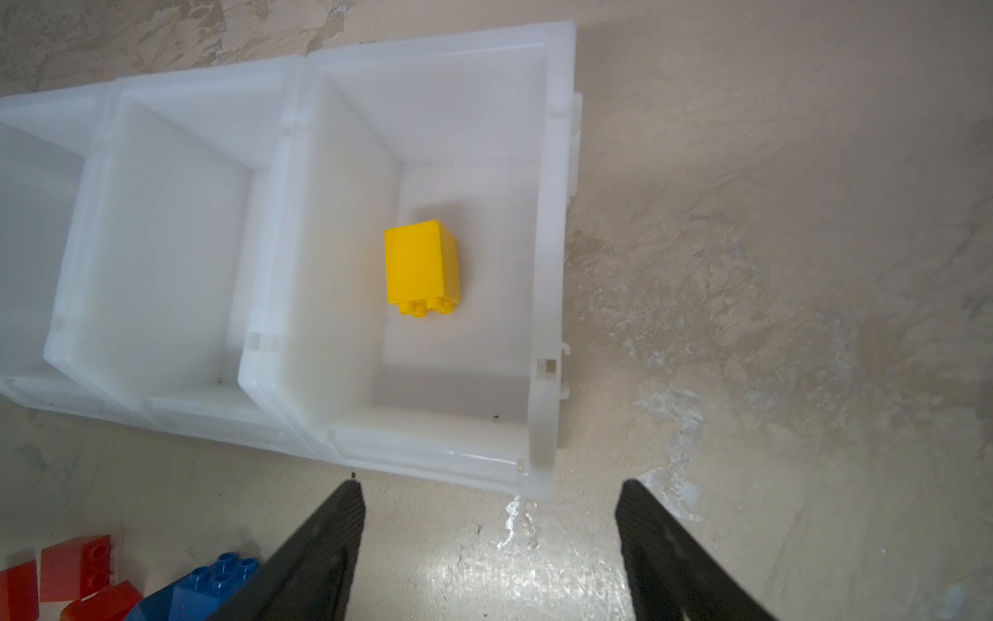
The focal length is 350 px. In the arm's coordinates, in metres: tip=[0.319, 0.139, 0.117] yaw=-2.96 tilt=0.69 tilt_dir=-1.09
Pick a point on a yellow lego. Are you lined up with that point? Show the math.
Yellow lego: at (422, 249)
Going straight down, the gripper lands at: (519, 457)
Error right in the image ~ -0.050 m
Error up in the image ~ 0.094 m
Image right, in the arm's axes = (cos(yaw), sin(yaw)) = (cos(-2.96), sin(-2.96)) = (-0.984, -0.181)
Image up, in the arm's axes = (-sin(yaw), cos(yaw)) = (0.181, -0.984)
Move = error right * image right + error up * image up = -0.050 * (-0.984, -0.181) + 0.094 * (0.181, -0.984) = (0.066, -0.083) m
Goal = tip + move = (0.319, 0.139) + (0.066, -0.083) = (0.385, 0.056) m
Distance to move = sqrt(0.066**2 + (-0.083)**2) = 0.106 m
Lined up (within 0.02 m)? 0.106 >= 0.02, so no
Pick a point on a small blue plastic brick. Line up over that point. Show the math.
Small blue plastic brick: at (205, 589)
Going straight down, the gripper lands at: (519, 457)
Error right in the image ~ -0.184 m
Error up in the image ~ -0.077 m
Image right, in the arm's axes = (cos(yaw), sin(yaw)) = (cos(-2.96), sin(-2.96)) = (-0.984, -0.181)
Image up, in the arm's axes = (-sin(yaw), cos(yaw)) = (0.181, -0.984)
Move = error right * image right + error up * image up = -0.184 * (-0.984, -0.181) + (-0.077) * (0.181, -0.984) = (0.167, 0.109) m
Goal = tip + move = (0.319, 0.139) + (0.167, 0.109) = (0.486, 0.248) m
Distance to move = sqrt(0.167**2 + 0.109**2) = 0.199 m
Lined up before the move (within 0.02 m)? 0.199 >= 0.02, so no
